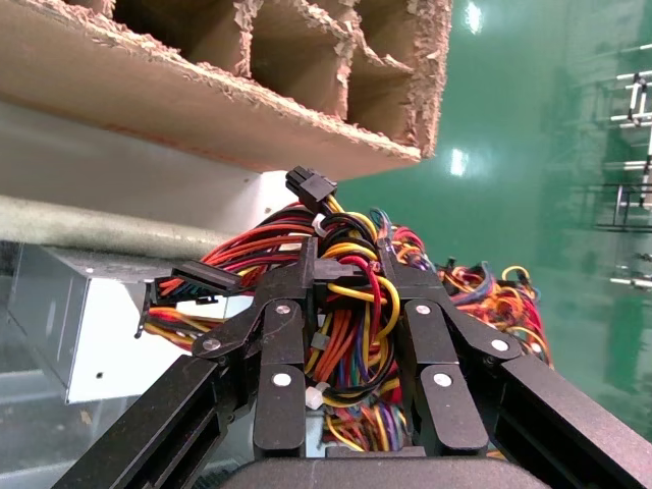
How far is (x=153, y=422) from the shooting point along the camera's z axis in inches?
3.06

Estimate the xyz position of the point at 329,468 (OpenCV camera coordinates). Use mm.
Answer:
(0, 32, 63)

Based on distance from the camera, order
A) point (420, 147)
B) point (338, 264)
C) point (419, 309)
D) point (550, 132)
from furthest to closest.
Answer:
point (550, 132)
point (420, 147)
point (338, 264)
point (419, 309)

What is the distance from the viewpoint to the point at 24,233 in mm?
254

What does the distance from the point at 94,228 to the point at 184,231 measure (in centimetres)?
5.8

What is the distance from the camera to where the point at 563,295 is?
8.522 feet

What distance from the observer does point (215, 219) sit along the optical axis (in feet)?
1.555

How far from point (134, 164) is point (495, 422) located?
1.286 feet

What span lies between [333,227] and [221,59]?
0.161 m

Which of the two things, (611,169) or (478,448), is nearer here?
(478,448)

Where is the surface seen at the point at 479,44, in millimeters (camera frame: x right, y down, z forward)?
(718, -939, 2099)

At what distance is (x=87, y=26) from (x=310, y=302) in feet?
0.526

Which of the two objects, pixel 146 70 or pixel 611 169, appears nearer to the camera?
pixel 146 70

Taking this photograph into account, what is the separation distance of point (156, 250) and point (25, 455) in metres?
0.202

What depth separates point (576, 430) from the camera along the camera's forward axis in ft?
0.250

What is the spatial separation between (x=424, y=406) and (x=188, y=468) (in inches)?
1.87

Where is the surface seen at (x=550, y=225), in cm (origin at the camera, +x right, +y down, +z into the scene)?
(124.9, -10.4, 249.3)

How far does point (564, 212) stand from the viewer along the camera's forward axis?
2.599 metres

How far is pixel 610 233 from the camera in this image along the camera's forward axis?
297.8 cm

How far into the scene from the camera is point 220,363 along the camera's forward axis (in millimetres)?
95

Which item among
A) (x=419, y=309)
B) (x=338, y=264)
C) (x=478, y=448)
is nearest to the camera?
(x=478, y=448)

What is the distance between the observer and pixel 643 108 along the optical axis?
3.050m

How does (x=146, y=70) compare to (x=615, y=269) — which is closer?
(x=146, y=70)
